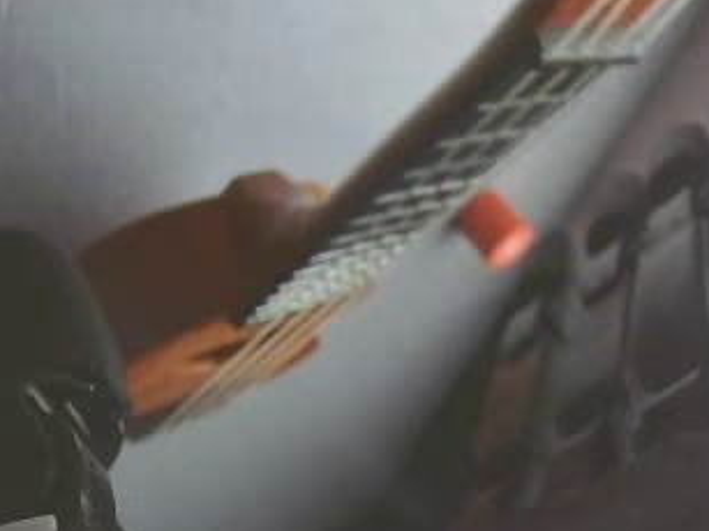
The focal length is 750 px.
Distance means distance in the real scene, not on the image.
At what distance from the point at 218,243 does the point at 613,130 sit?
0.963 ft

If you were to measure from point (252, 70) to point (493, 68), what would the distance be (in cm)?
14.3

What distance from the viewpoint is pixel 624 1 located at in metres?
0.106

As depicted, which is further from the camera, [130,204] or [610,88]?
[610,88]

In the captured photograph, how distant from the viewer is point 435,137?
0.130m

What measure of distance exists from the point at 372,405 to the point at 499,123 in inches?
16.64

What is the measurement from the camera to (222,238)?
7.78 inches

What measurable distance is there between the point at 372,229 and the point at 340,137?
0.447 feet

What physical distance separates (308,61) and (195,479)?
280 mm

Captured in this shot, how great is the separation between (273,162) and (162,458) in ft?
0.632

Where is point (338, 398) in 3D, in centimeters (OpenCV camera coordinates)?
(-1.0, 8.4, 48.2)

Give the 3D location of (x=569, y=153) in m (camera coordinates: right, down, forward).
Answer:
(0.118, -0.063, 0.409)

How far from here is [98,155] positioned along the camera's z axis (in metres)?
0.242

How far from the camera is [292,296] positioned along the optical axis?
0.189 meters

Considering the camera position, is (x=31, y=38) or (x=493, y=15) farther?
(x=493, y=15)

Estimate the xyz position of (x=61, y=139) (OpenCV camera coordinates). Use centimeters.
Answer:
(-7.8, -3.3, 23.1)

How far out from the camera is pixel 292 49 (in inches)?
9.87

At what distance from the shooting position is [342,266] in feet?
0.587

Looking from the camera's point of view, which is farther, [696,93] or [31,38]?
[696,93]

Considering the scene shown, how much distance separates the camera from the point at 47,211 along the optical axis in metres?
0.246

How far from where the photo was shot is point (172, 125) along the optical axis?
24.7 centimetres
